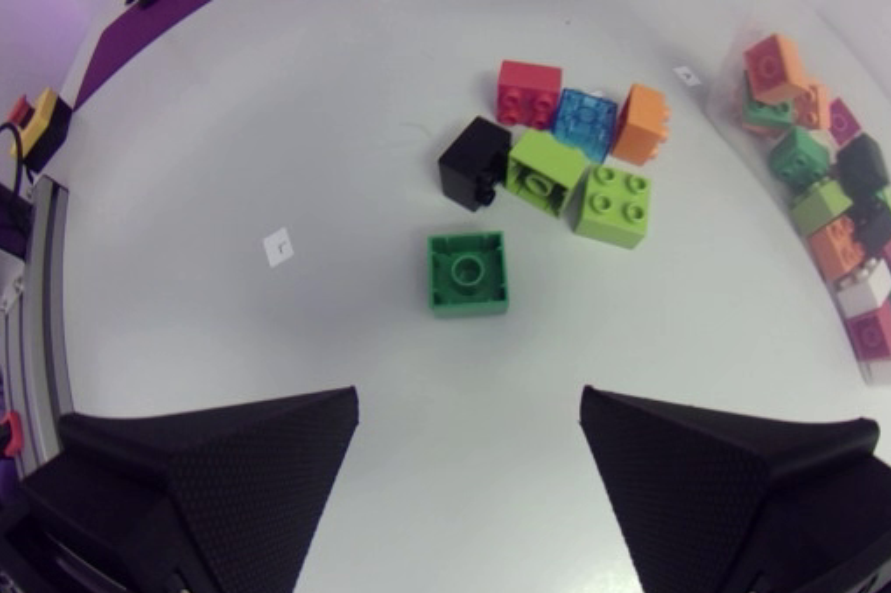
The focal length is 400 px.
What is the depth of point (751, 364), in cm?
16.9
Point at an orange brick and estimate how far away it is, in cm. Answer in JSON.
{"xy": [643, 132], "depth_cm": 17.2}
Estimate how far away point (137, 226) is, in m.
0.201
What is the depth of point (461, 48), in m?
0.225
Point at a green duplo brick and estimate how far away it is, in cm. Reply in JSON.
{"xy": [547, 167], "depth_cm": 16.3}
